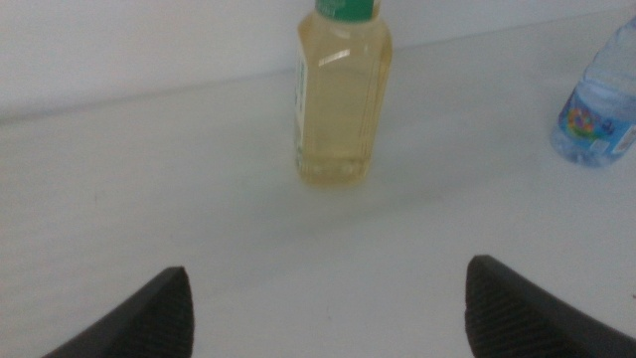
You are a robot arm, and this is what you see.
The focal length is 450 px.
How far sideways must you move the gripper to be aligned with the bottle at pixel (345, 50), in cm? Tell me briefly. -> 1.4 centimeters to the right.
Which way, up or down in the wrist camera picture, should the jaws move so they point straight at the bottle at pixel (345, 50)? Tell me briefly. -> Up.
